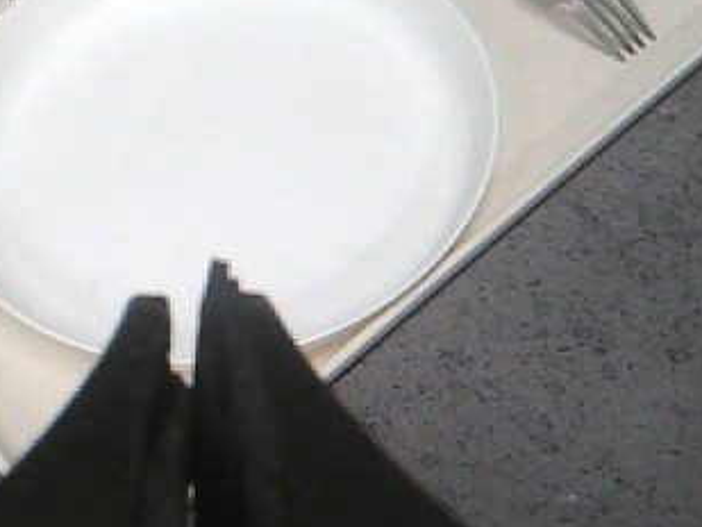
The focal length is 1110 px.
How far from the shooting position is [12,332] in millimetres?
336

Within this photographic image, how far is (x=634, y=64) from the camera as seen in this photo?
1.263ft

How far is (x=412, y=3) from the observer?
38.4 cm

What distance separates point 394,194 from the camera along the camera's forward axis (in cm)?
35.6

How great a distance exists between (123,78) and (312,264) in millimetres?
105

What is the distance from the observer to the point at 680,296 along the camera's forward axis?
1.121ft

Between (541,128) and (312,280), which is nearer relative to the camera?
(312,280)

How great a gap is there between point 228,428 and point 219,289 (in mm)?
28

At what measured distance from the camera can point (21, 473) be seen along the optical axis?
81 mm

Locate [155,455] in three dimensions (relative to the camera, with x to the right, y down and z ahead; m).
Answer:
(-0.016, 0.016, 0.092)

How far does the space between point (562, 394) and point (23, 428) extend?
15.1cm

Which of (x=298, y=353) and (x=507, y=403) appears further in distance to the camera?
(x=507, y=403)

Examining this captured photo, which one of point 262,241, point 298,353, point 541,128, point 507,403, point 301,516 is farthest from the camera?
point 541,128

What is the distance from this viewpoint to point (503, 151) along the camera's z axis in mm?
368

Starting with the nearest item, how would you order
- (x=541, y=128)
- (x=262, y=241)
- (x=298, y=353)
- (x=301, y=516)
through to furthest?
(x=301, y=516) < (x=298, y=353) < (x=262, y=241) < (x=541, y=128)

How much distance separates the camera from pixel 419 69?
0.378 meters

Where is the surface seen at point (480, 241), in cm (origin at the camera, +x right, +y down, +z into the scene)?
(3.8, -0.7, 34.3)

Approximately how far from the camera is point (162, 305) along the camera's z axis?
0.119 metres

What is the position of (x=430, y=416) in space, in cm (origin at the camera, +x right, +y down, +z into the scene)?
(2.1, 4.2, 32.2)

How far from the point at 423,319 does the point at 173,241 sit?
3.16 inches

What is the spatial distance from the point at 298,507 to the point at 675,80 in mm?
333

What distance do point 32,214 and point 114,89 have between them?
0.186 ft
